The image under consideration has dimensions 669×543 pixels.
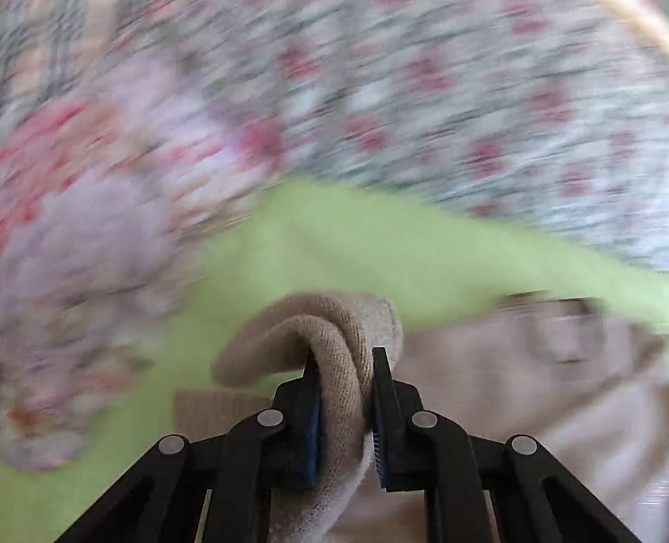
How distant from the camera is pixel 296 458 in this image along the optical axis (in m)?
0.07

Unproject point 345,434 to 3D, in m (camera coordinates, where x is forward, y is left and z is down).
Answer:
(0.087, -0.003, 0.047)

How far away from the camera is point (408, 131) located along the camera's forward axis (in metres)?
0.45

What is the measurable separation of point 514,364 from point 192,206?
36.5cm

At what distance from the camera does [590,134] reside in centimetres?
29.9

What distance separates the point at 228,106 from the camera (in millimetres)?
330

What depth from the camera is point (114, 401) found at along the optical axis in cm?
22.9

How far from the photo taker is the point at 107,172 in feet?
0.73

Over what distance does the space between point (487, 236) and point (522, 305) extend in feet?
0.41

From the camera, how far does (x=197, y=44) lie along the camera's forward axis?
0.23 m

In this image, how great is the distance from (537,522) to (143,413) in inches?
11.45

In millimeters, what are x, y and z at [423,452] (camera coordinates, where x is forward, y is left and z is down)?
(67, -21, 43)

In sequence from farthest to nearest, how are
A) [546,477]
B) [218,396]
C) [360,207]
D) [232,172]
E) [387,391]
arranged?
[360,207] > [232,172] > [218,396] > [387,391] > [546,477]

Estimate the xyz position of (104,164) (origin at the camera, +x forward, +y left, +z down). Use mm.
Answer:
(215, 194, -88)

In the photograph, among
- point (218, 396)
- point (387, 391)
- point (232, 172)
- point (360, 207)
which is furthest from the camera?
point (360, 207)

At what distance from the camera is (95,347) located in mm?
227

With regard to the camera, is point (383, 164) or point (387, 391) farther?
point (383, 164)

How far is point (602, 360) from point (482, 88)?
1.269 ft

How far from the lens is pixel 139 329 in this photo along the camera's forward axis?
0.28m

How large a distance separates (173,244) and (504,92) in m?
0.45

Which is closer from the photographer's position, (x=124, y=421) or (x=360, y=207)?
(x=124, y=421)

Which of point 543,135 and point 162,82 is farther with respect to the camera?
point 543,135

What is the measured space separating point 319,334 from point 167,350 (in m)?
0.24
